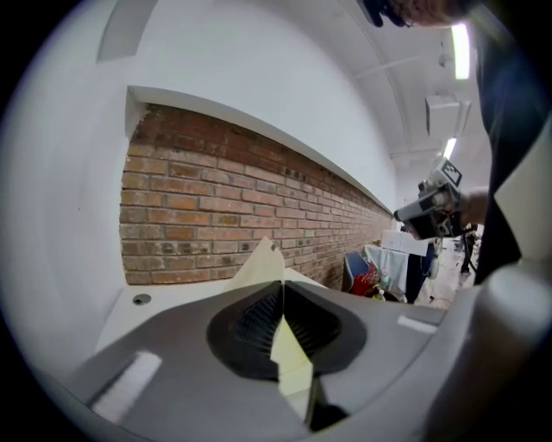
### Less than 1000 mm from the camera: is that where the point at [384, 214] is?
1: No 2: Yes
1: No

### For this image, determine the depth of the point at [191, 236].
1: 2765 mm 2: 444 mm 3: 1502 mm 4: 816 mm
2: 444 mm

### How far is the point at [192, 157] from me, looking through this camera?
1: 1115 mm 2: 684 mm 3: 258 mm 4: 420 mm
4: 420 mm

### The point at [351, 116] and the point at [197, 248]: which of them is farther from the lens?
1: the point at [197, 248] 2: the point at [351, 116]
2: the point at [351, 116]

